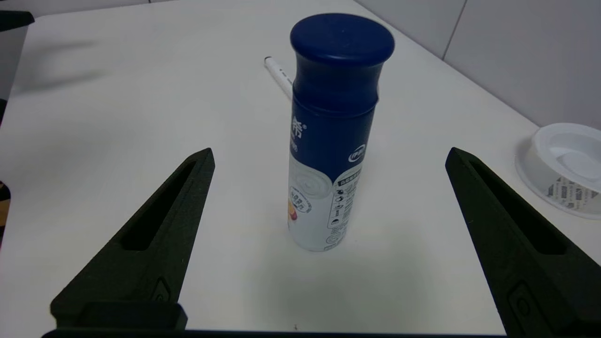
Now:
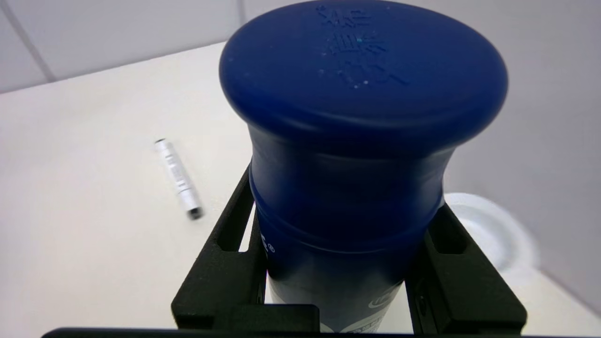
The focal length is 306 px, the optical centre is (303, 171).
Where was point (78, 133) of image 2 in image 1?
[187, 45]
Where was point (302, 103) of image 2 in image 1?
on the gripper
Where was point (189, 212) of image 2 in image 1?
hidden
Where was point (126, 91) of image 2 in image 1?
[223, 16]
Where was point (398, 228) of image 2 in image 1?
on the gripper
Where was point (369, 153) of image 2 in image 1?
on the gripper
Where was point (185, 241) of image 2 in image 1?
hidden
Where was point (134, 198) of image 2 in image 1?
[253, 101]
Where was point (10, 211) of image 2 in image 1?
[143, 100]
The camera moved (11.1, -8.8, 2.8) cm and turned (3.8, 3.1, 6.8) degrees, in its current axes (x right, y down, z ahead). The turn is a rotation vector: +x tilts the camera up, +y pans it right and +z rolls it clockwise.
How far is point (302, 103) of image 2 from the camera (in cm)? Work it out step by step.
In image 1: it moves with the camera, so can't triangulate
Estimated depth: about 5.7 cm
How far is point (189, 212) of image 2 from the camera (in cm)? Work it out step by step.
In image 1: hidden, so can't triangulate
Estimated depth: about 35.3 cm
